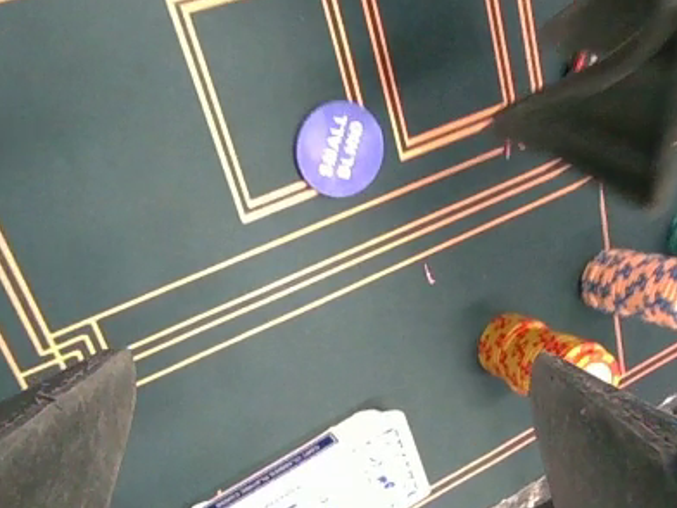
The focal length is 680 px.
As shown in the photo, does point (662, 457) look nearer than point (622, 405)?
Yes

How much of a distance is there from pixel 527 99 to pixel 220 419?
217 mm

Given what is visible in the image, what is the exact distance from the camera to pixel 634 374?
1.578ft

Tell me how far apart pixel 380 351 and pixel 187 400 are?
0.366 ft

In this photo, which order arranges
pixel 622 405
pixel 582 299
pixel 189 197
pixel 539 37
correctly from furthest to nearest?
pixel 582 299 > pixel 539 37 > pixel 189 197 > pixel 622 405

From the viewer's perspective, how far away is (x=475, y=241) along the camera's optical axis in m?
0.396

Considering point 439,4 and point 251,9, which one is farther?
point 439,4

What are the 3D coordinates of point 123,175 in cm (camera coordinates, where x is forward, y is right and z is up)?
(30.7, -9.7, 3.5)

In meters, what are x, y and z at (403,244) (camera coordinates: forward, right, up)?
(0.376, 0.036, 0.005)

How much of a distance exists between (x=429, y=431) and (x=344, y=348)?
0.086 m

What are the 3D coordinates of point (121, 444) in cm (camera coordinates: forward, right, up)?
(14.1, -4.6, -4.0)

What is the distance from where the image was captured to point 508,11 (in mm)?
371

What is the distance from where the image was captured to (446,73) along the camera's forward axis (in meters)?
0.363

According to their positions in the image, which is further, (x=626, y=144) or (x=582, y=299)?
(x=582, y=299)

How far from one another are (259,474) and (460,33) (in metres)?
0.260

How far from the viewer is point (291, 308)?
0.356 m

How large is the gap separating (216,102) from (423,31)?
4.54 inches

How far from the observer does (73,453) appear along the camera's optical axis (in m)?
0.115

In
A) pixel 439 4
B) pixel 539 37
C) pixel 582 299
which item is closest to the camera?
pixel 439 4

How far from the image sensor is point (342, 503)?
374mm

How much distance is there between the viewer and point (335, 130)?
0.341 m

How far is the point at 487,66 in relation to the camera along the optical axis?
0.373 m

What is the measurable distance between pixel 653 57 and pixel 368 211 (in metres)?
0.174
